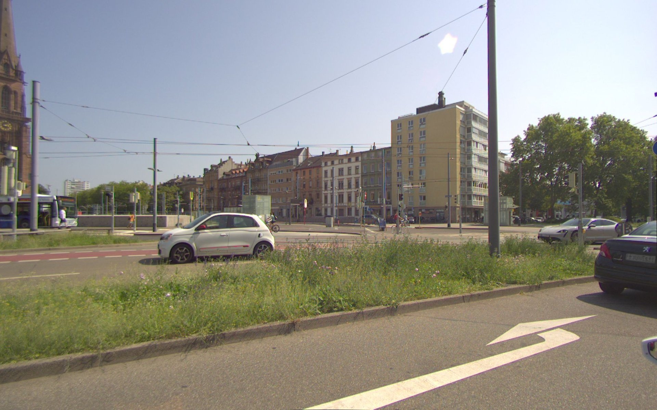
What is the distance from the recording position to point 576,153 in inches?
2282

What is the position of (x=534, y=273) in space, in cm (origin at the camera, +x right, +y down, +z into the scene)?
(412, 129, 682)

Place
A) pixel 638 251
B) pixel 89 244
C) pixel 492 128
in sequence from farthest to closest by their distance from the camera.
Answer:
pixel 89 244, pixel 492 128, pixel 638 251

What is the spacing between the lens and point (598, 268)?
20.1 feet

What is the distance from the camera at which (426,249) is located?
851 centimetres

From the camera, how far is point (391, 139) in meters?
78.1

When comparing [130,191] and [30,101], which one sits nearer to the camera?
[30,101]

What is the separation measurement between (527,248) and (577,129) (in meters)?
67.5

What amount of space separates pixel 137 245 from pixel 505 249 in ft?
45.3

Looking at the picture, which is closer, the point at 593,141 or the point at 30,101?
the point at 30,101

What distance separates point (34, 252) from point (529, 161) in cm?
7048

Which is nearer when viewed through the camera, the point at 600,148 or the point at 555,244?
the point at 555,244

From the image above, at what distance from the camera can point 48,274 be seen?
25.4ft

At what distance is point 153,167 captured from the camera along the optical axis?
26.5 metres

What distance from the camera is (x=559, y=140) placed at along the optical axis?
56781mm

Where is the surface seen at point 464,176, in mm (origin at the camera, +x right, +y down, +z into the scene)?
(27967, -6138, 70378)

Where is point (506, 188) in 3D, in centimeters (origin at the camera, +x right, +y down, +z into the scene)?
(3317, -339, 6361)

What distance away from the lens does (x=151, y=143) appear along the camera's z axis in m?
26.5

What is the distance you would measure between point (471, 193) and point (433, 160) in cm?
1022

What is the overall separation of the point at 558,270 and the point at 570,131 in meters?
60.8

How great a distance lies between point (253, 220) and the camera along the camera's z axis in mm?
12280

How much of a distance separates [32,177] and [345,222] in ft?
132

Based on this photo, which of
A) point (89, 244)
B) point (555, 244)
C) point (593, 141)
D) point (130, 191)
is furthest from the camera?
point (593, 141)
